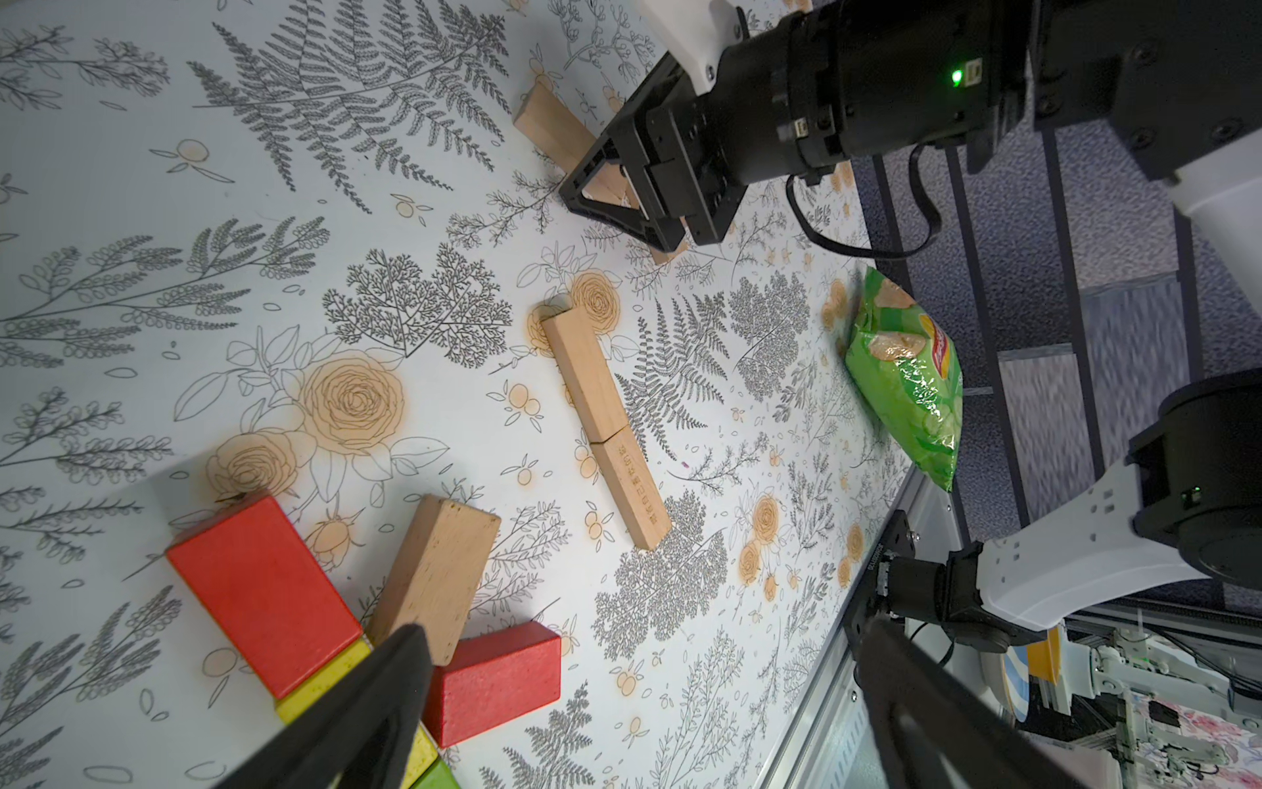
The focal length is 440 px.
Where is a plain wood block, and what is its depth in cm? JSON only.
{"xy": [440, 563], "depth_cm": 18.7}
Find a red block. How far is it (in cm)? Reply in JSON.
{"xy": [247, 565], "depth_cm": 14.7}
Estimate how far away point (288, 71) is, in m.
0.19
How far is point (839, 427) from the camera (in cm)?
50.2
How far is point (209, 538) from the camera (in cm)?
14.1
